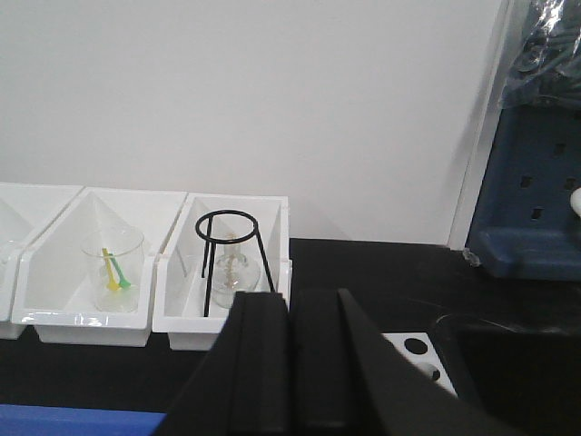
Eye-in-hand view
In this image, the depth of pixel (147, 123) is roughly 705 millimetres.
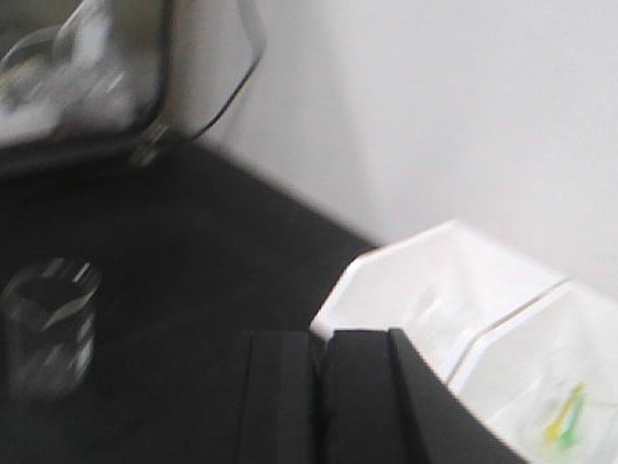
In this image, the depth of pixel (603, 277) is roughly 758 millimetres.
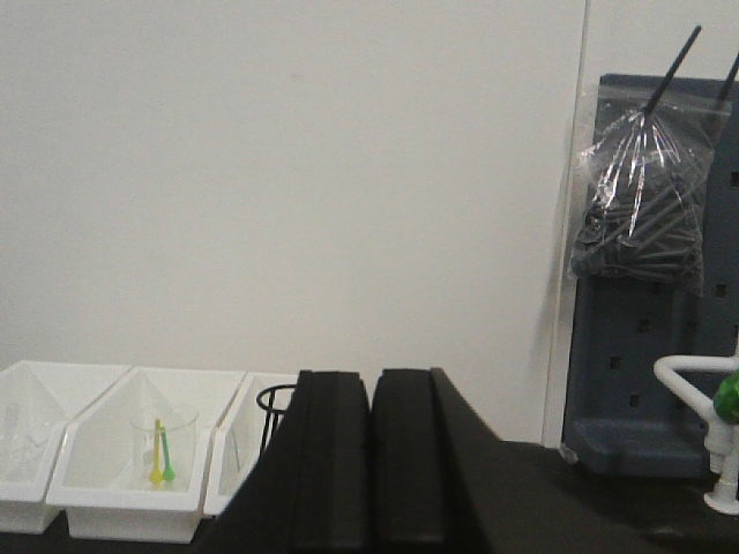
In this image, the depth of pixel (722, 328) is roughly 836 millimetres.
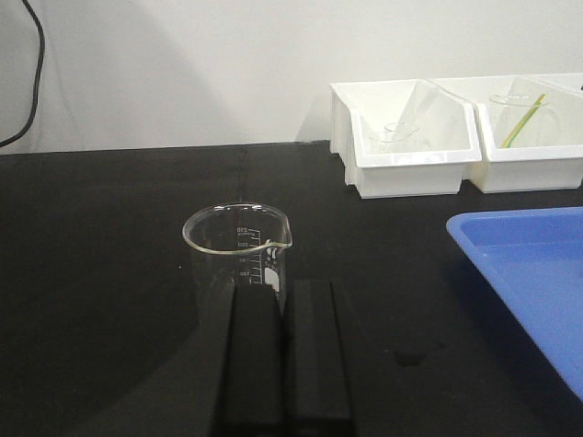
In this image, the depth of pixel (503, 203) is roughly 577 millimetres.
